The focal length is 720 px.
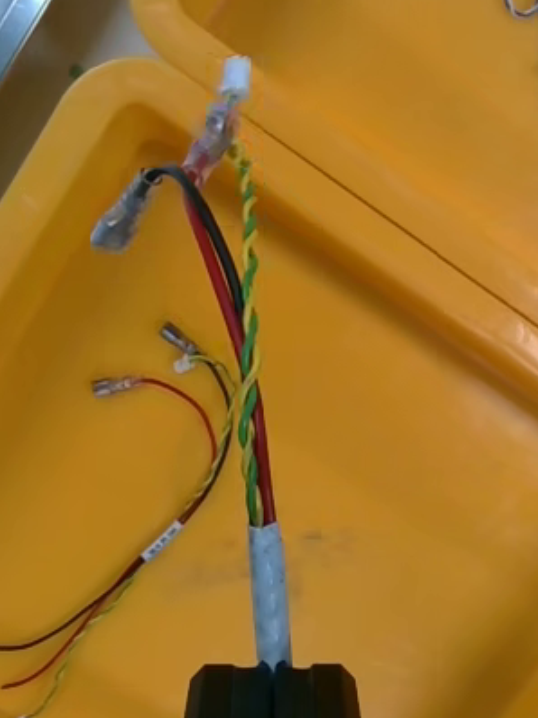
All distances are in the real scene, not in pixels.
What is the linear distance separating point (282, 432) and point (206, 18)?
17.7 cm

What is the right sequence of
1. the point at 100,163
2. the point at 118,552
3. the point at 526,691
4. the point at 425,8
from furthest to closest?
the point at 526,691
the point at 118,552
the point at 425,8
the point at 100,163

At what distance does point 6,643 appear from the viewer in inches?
13.17

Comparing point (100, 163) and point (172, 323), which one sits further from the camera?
point (172, 323)

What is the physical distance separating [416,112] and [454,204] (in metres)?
0.042

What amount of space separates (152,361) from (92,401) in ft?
0.103

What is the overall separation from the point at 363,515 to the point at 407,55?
20.4 cm

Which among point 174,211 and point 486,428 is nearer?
point 174,211

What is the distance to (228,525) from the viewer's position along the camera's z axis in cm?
32.9

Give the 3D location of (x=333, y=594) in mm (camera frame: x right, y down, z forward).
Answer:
(30, 112, 341)

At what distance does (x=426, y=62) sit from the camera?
0.294 m

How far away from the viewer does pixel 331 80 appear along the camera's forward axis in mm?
293

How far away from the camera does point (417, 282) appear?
249mm

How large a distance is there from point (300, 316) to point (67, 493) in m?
0.130

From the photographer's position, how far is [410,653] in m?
0.351

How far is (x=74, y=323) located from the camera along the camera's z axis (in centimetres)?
30.5

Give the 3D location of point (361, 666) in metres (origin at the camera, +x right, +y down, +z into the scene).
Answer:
(0.046, 0.151, 0.351)

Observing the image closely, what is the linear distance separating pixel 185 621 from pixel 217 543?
0.138ft

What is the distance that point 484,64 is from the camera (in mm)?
295

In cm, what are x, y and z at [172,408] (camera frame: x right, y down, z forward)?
(-4.2, 2.2, 31.6)

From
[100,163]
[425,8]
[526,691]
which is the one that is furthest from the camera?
[526,691]

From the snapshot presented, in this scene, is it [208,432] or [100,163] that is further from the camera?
[208,432]

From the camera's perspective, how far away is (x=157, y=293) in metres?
0.305
